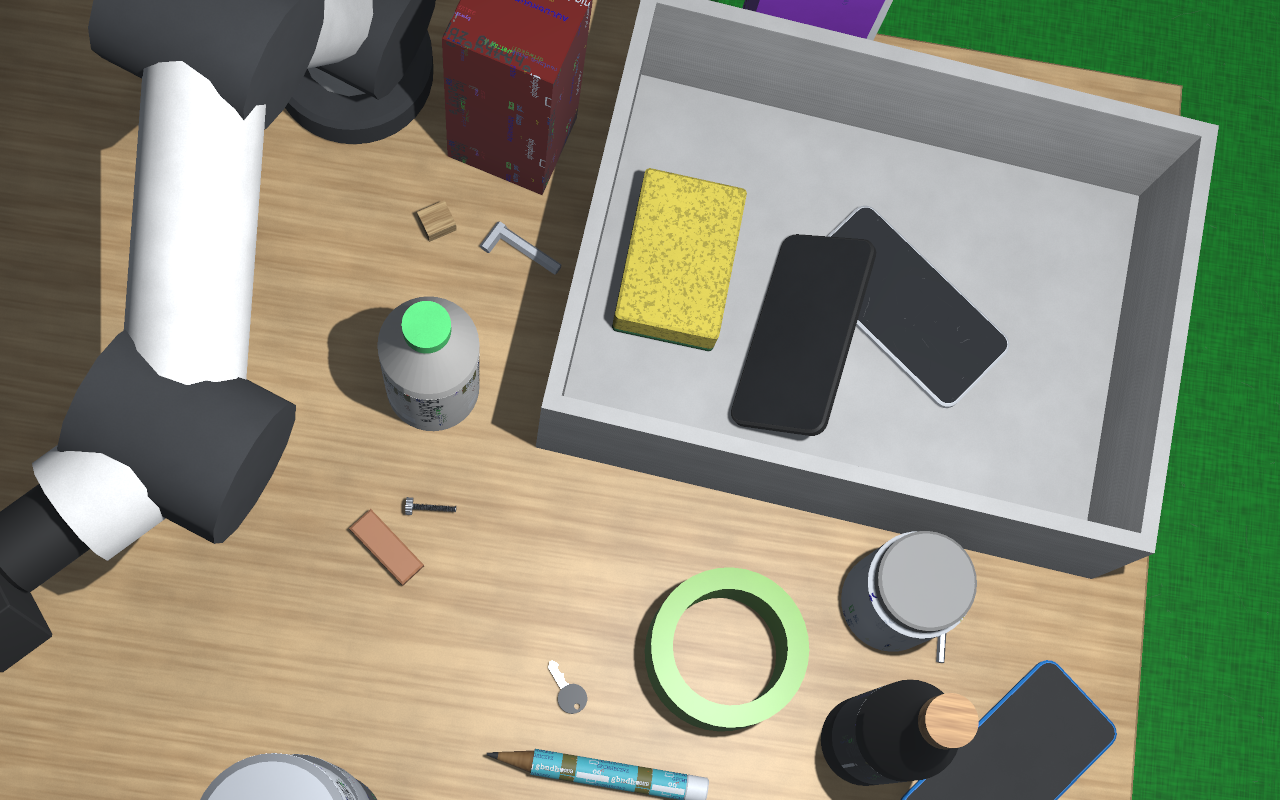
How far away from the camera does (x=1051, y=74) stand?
1.332m

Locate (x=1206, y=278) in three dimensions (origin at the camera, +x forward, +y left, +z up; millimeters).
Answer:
(2132, -681, 146)

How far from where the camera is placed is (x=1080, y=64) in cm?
218.4

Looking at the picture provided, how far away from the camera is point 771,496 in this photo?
1214mm

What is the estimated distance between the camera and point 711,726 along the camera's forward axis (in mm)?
1160

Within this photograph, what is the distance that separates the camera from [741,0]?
2165 mm

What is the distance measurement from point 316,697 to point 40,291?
13.43 inches

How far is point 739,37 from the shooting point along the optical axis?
47.58 inches

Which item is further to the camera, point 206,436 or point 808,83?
point 808,83

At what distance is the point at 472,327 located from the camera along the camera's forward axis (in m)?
1.130

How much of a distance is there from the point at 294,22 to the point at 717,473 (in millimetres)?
418

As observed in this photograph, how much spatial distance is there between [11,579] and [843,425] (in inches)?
22.66

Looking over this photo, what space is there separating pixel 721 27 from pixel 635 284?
7.23 inches

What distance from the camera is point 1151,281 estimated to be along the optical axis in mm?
1232

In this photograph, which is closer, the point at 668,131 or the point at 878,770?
the point at 878,770

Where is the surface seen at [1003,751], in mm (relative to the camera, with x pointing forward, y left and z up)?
(1201, -246, -238)

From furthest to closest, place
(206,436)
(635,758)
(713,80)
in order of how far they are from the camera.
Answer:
(713,80) → (635,758) → (206,436)
